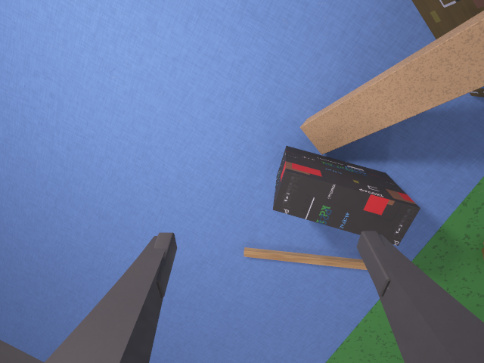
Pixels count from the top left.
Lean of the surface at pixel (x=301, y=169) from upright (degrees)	0
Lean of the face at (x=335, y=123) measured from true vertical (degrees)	53
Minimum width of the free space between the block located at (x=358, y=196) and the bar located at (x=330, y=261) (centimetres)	9
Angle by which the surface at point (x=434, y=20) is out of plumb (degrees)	0
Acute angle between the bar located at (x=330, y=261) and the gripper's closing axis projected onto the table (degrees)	1
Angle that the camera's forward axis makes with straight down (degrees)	24
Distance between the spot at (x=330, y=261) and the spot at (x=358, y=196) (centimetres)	17
